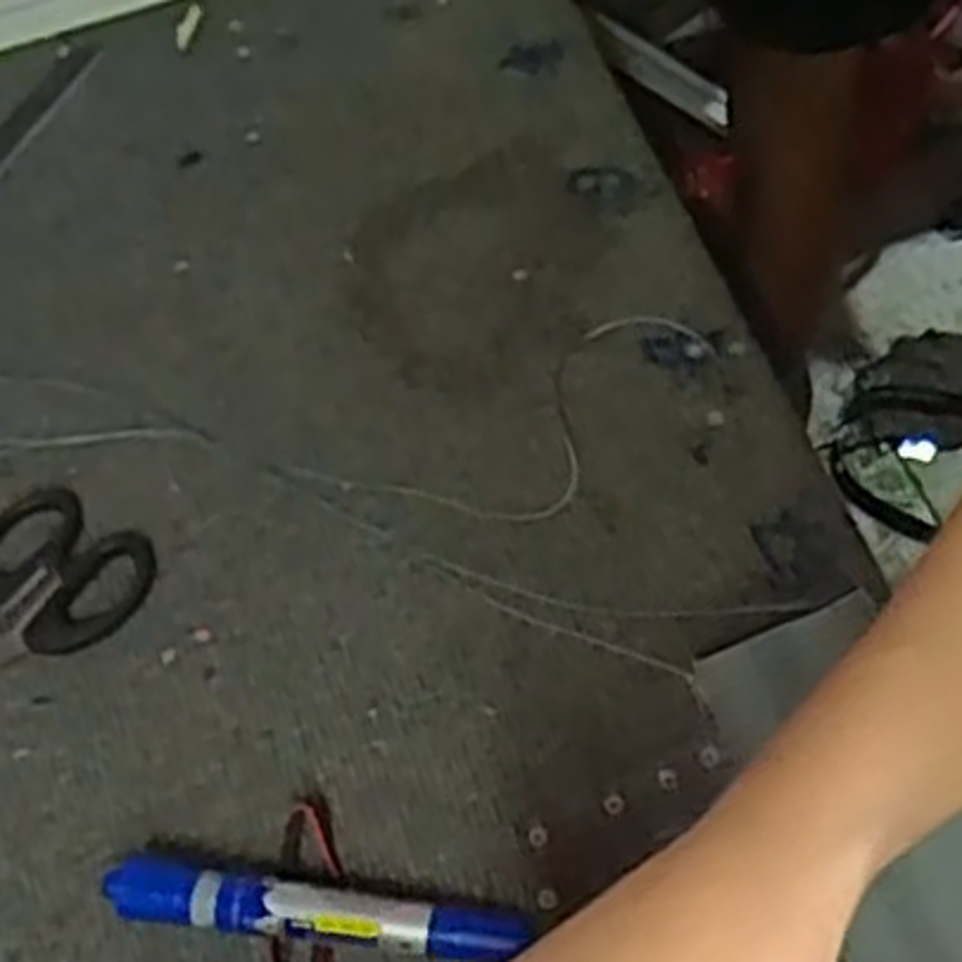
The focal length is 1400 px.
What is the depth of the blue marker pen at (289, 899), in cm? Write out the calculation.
Edges: (103, 880), (532, 936)
Actual size across the view ~ 14.0 cm
Size in pixels = sqrt((532 - 103)**2 + (936 - 880)**2) = 433 px
Distance from the camera = focal length * actual size / size in pixels = 1400 * 14.0 / 433 = 45.3 cm
